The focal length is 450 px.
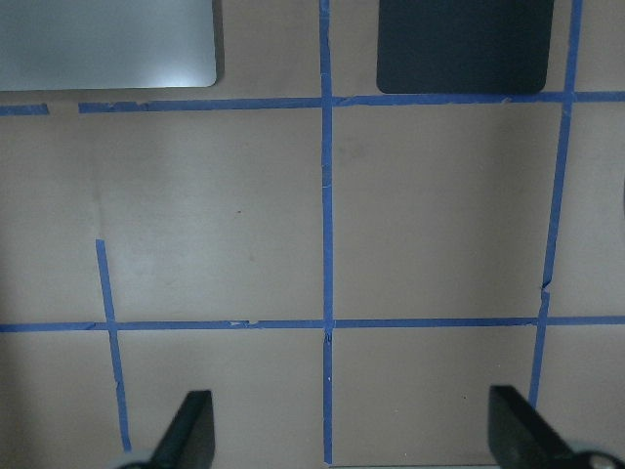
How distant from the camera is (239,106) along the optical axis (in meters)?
0.45

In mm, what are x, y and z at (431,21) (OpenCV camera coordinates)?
(110, -201, 430)

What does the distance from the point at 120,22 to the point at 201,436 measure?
16.70 inches

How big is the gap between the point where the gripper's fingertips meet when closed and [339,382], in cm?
38.9

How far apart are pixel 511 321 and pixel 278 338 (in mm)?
262

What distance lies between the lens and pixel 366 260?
493 millimetres

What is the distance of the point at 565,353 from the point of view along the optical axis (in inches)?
20.36

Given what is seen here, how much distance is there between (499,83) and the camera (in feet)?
1.45

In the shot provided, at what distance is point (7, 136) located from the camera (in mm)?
466

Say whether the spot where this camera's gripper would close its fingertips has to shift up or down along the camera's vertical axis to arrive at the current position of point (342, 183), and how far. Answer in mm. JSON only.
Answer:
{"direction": "up", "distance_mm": 111}

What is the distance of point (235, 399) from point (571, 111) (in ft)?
1.57

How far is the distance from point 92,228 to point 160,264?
0.08 meters

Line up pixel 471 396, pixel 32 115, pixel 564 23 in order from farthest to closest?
pixel 471 396
pixel 32 115
pixel 564 23

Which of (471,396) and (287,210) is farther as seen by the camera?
(471,396)

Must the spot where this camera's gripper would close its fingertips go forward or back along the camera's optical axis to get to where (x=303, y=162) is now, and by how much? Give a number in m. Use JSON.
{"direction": "forward", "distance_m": 0.307}

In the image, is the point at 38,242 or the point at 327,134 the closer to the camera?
the point at 327,134

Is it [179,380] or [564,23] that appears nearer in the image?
[564,23]

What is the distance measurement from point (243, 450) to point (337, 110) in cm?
41.7

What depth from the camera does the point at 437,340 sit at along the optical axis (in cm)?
51.5

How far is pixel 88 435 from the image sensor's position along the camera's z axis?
0.56 meters

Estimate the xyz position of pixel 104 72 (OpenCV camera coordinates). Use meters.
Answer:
(-0.205, -0.158, 0.442)

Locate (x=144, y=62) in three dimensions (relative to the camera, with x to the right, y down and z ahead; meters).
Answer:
(-0.165, -0.167, 0.439)

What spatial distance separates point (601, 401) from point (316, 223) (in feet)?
1.30

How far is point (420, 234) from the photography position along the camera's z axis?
48.4 cm

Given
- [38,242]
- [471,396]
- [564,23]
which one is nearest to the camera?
[564,23]

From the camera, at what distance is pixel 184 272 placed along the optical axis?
50.0 centimetres

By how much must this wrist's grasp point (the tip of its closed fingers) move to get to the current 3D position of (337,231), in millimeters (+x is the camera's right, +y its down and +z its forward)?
(13, -61, 325)
